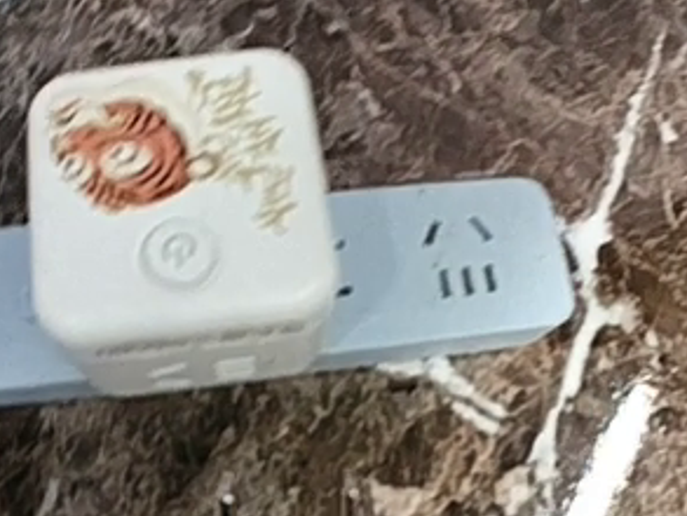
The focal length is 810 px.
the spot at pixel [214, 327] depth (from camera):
14.0 centimeters
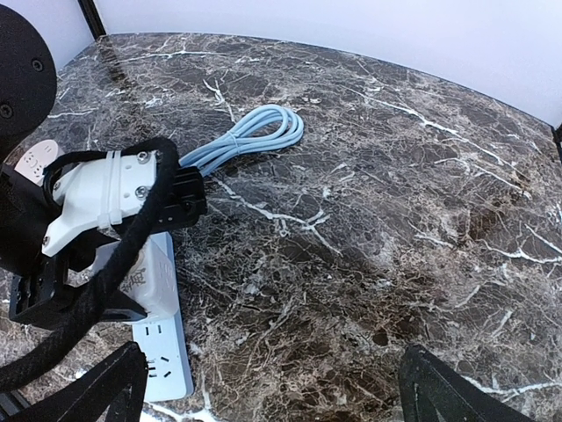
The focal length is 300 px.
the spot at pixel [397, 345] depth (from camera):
24.9 centimeters
